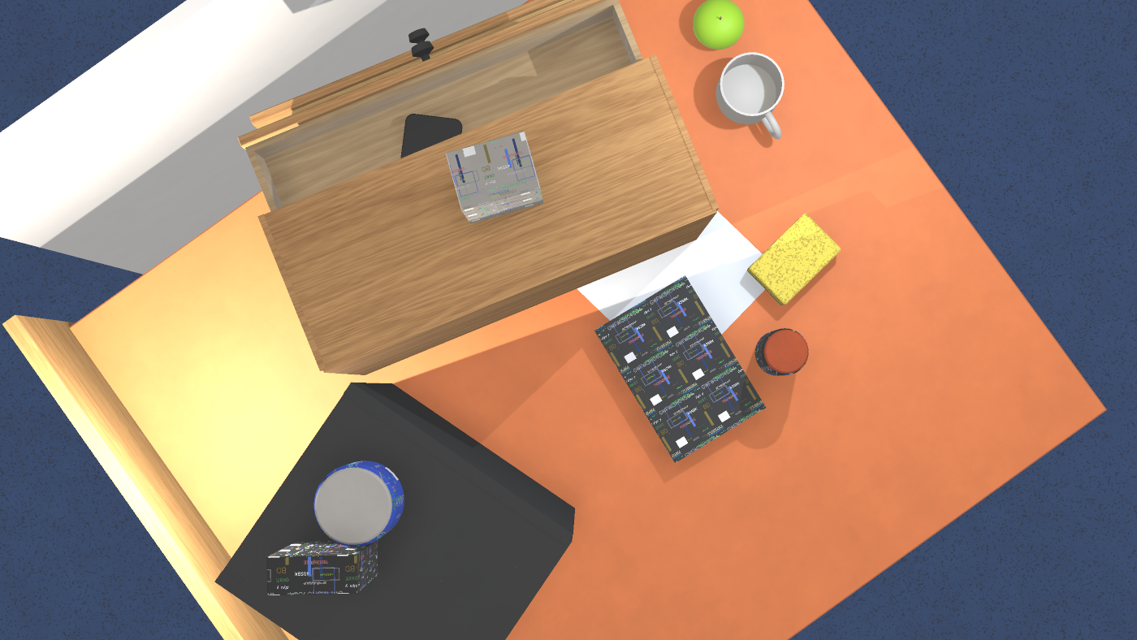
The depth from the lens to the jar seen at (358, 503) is 194 cm.
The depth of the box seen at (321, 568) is 186 cm.
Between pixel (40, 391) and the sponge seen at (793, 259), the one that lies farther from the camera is pixel (40, 391).
